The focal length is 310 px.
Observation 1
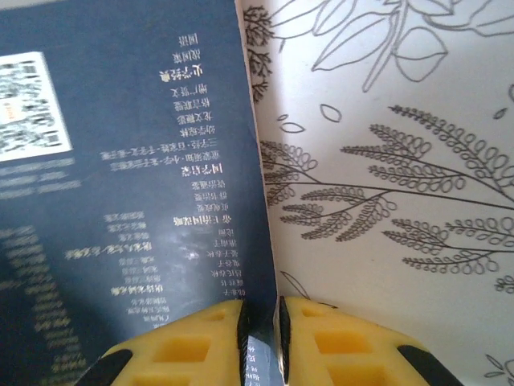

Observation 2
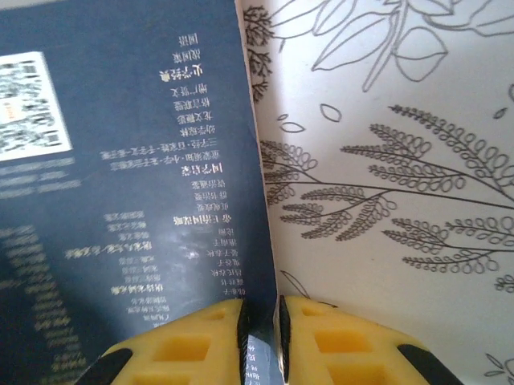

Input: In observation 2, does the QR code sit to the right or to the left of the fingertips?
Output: left
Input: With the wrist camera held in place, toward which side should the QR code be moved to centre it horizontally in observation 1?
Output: right
